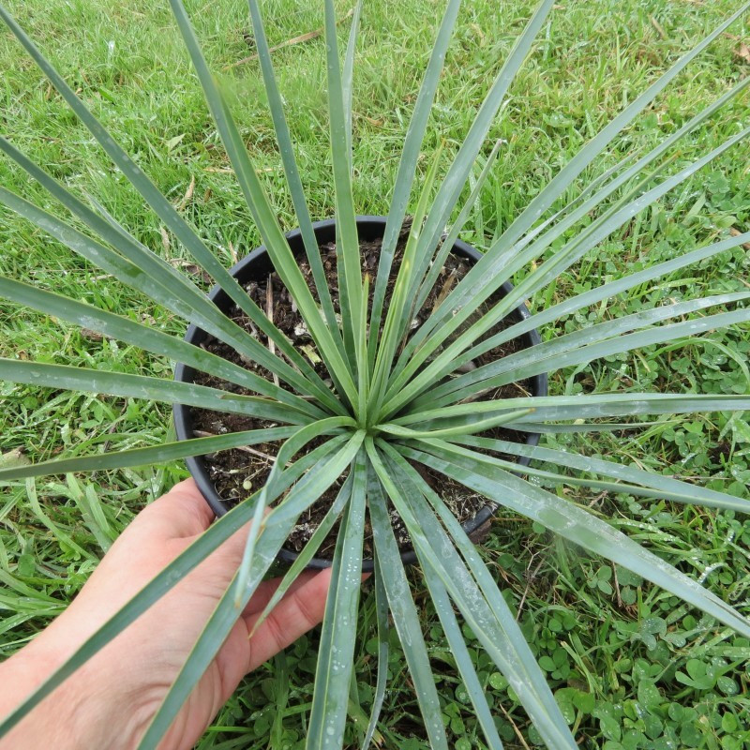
Is the black plastic pot less than 92 cm from the camera? Yep.
Tell me the depth offset from the spot at pixel 1,579 to the spot at pixel 704,218. In cm, please. Just the number. 10.0
Need to know the nearer one: the spot at pixel 152,390 or the spot at pixel 55,513. spot at pixel 152,390
Tell me the distance from the camera to the narrow green leaf at pixel 401,295. In cm, please. Just the number. 33.9
